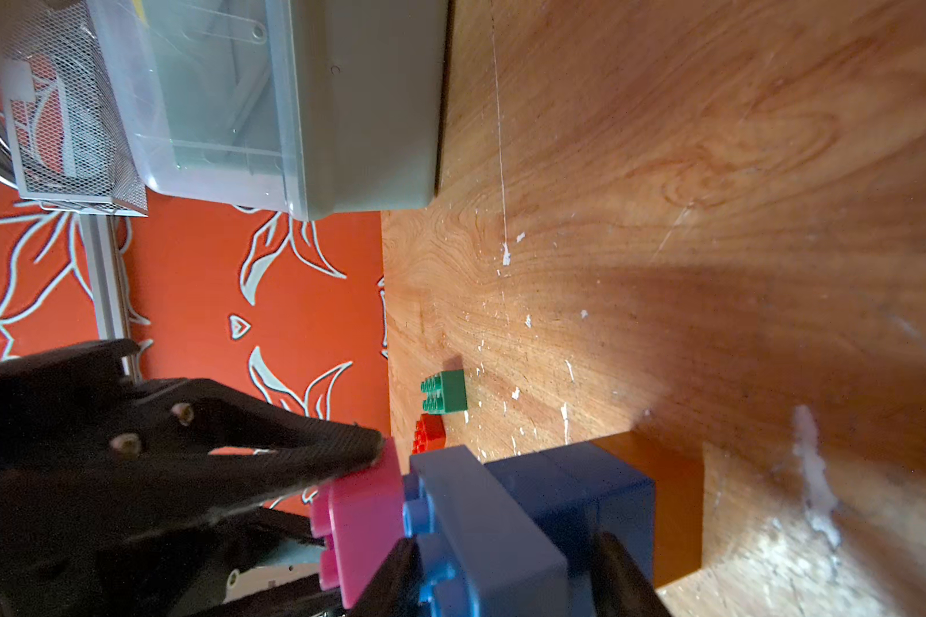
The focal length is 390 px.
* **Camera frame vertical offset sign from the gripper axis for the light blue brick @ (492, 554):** up
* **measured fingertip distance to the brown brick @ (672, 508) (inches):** 1.9
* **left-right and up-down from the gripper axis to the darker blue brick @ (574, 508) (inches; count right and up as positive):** [0.6, 0.4]
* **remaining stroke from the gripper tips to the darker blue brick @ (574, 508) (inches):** 0.2
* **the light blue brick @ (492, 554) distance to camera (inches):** 3.0
